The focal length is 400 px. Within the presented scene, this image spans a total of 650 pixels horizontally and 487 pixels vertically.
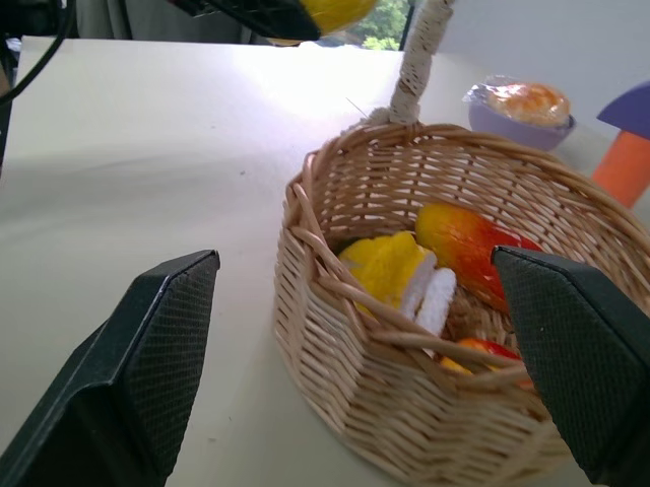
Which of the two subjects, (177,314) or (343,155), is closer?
(177,314)

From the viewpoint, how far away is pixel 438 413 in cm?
14.4

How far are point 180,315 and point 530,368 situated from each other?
74 mm

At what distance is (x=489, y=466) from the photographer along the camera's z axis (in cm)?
15.8

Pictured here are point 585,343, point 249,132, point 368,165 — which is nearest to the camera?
point 585,343

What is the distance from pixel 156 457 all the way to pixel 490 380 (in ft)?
0.340

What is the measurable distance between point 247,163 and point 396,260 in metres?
0.218

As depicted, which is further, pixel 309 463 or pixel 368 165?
pixel 368 165

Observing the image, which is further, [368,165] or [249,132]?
[249,132]

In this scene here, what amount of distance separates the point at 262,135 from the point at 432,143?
228 millimetres

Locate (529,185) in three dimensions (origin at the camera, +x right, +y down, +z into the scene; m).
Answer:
(0.142, -0.039, 0.270)

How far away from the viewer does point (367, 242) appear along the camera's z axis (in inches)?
9.16

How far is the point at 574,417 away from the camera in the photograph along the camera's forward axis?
7.0 cm

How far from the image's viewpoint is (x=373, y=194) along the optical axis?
0.905 ft

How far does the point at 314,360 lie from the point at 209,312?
10.0 cm

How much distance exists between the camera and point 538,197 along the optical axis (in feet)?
0.880

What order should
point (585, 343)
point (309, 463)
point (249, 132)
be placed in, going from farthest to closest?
1. point (249, 132)
2. point (309, 463)
3. point (585, 343)

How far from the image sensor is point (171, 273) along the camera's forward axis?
78mm

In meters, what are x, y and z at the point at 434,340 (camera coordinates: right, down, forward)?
(0.037, 0.032, 0.130)

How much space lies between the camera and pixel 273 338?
0.237m

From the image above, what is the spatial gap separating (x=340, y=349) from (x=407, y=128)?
15.6 cm

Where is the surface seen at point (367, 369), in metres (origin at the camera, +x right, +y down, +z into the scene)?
(0.018, 0.047, 0.149)

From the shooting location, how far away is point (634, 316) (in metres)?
0.065
